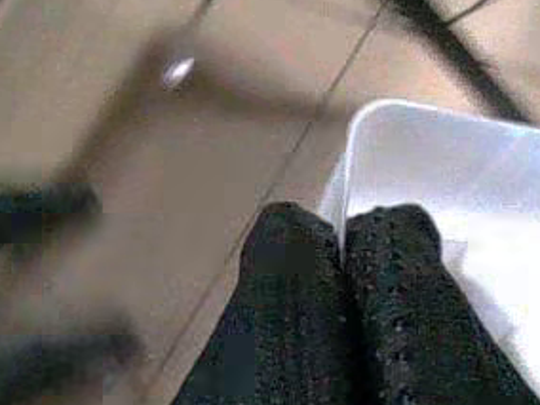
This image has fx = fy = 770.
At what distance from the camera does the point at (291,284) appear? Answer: 73 mm
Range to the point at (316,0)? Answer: 979 mm
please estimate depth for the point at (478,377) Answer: 63 mm
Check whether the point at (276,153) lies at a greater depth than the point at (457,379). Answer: yes
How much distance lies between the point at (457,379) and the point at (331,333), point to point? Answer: 11 mm
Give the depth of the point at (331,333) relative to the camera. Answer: 68 mm
